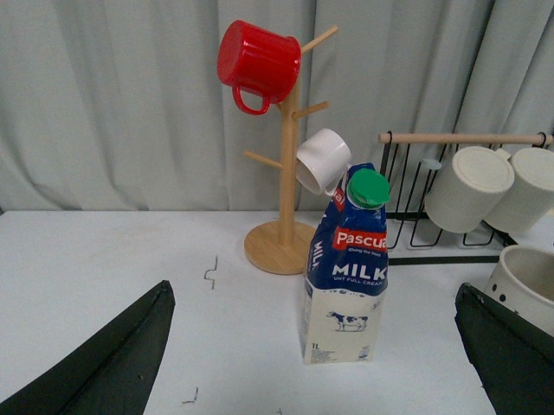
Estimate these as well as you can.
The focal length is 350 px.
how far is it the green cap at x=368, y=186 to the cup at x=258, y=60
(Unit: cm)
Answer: Just about 18.2 centimeters.
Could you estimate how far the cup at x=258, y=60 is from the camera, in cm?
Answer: The cup at x=258, y=60 sits about 34.9 centimeters away.
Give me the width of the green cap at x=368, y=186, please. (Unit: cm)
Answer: Looks like 3.1 centimeters.
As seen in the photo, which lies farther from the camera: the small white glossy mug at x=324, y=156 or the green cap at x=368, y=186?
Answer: I think the small white glossy mug.
